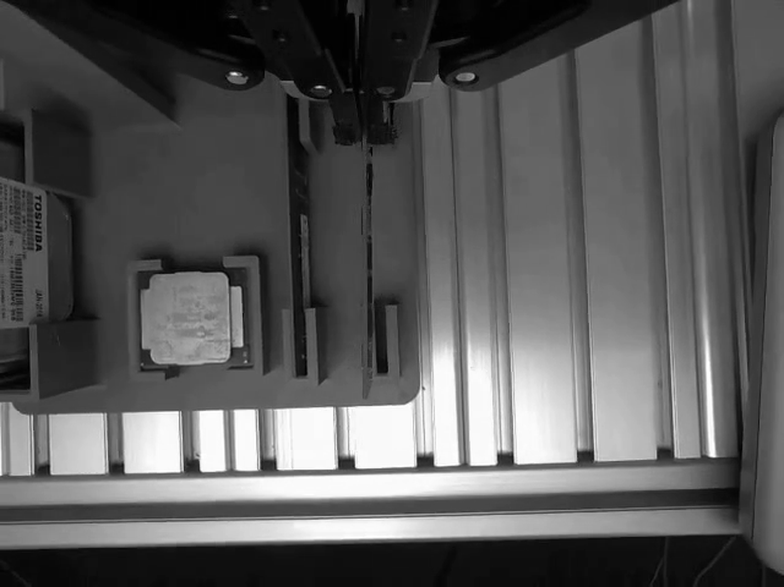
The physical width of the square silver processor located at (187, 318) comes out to 4.2 centimeters.
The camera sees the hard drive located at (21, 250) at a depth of 20.0 centimeters.
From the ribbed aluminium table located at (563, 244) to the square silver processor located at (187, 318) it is 18.5 centimeters.
